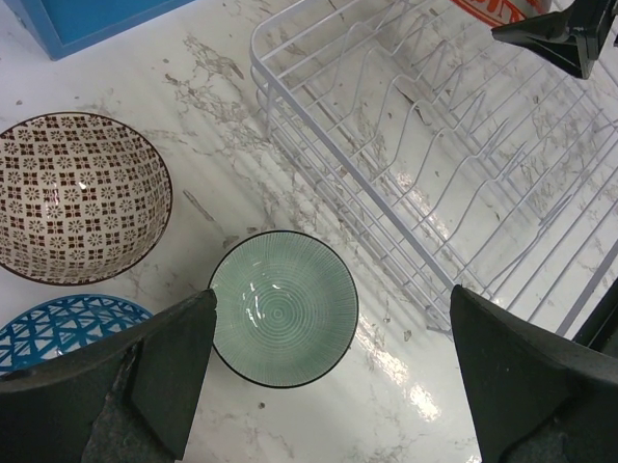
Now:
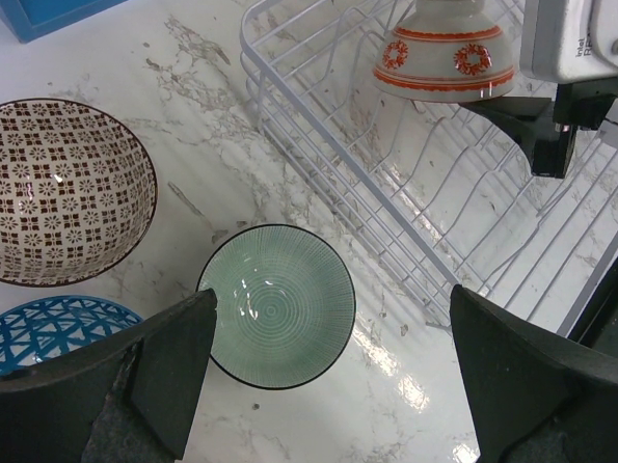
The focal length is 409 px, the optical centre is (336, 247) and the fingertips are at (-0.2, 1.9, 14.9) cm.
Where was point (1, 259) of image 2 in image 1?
[29, 259]
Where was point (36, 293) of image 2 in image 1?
[60, 291]
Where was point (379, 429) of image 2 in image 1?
[381, 431]
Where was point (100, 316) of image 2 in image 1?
[117, 314]
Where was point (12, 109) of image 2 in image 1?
[43, 122]
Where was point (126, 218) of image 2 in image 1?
[143, 223]
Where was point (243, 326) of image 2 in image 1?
[251, 327]
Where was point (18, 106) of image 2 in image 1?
[48, 119]
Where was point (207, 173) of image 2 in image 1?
[220, 182]
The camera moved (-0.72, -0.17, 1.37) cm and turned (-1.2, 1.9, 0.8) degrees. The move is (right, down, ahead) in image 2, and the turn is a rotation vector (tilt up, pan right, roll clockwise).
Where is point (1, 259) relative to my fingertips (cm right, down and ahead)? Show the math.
Same point in image 1: (29, 259)
Lens distortion: small
Corrected for the turn = (29, 259) rotated by (1.2, -1.9, -0.8) degrees = (8, 255)
Shift in x = 8 - 1 = 7 px, too small to triangulate
Depth ≈ 24.1 cm
Right of the camera ≈ -20.1 cm
Down from the camera ≈ 0.7 cm
Offset = (right, down, depth) - fingertips = (-20.1, 0.7, 24.1) - (-0.2, 1.9, 14.9) = (-19.9, -1.2, 9.2) cm
Would closing now pinch that exact spot? no
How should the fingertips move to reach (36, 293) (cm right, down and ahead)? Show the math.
Same point in image 1: (60, 291)
Lens distortion: small
Corrected for the turn = (60, 291) rotated by (1.2, -1.9, -0.8) degrees = (41, 287)
Shift in y = 287 - 293 = -6 px, too small to triangulate
Depth ≈ 28.0 cm
Right of the camera ≈ -20.8 cm
Down from the camera ≈ 3.2 cm
Offset = (right, down, depth) - fingertips = (-20.8, 3.2, 28.0) - (-0.2, 1.9, 14.9) = (-20.6, 1.3, 13.1) cm
Would closing now pinch that exact spot? no
